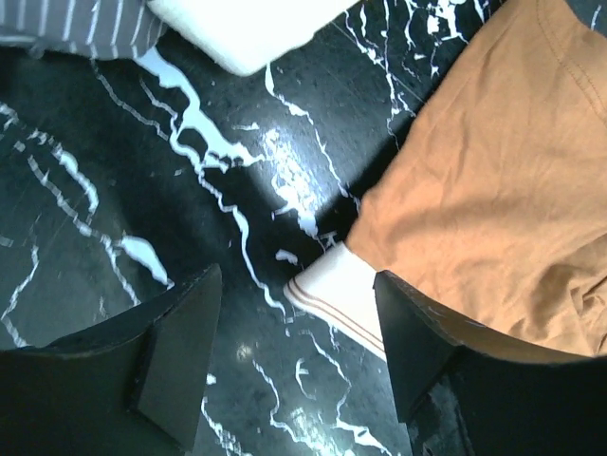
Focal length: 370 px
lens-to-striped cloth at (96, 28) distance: 115 mm.
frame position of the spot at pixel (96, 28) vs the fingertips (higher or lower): Higher.
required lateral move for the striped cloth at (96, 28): Left.
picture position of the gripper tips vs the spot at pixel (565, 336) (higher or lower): Higher.
